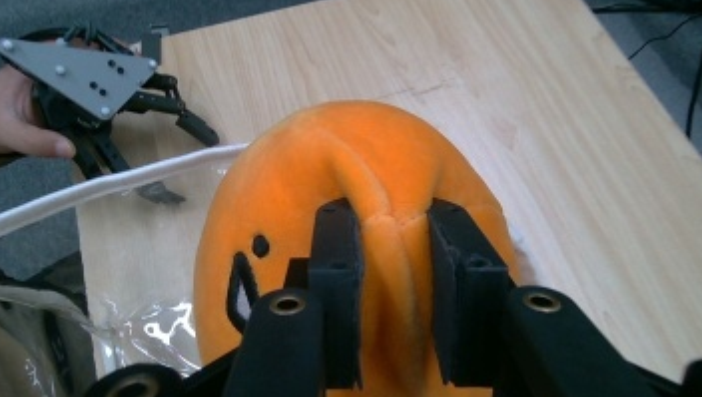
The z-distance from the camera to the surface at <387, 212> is 0.090 m.
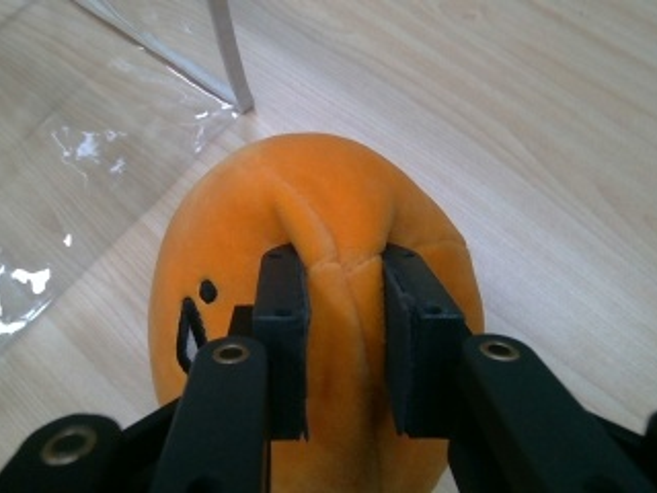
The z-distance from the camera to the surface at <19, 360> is 0.238 m.
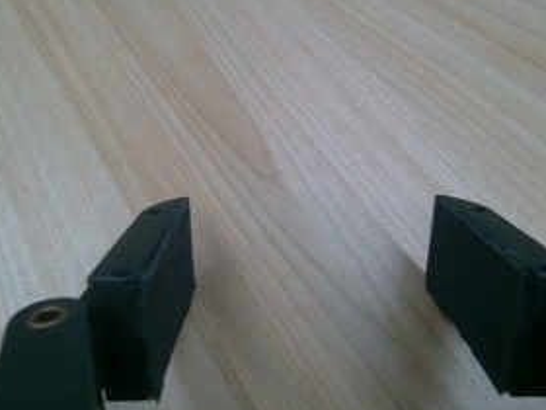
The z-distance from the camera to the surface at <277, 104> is 0.135 m.
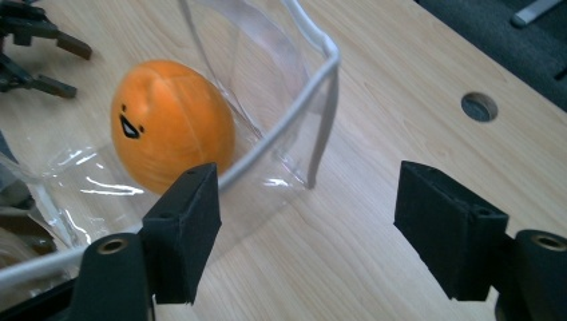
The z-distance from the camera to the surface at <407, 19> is 0.455 m.
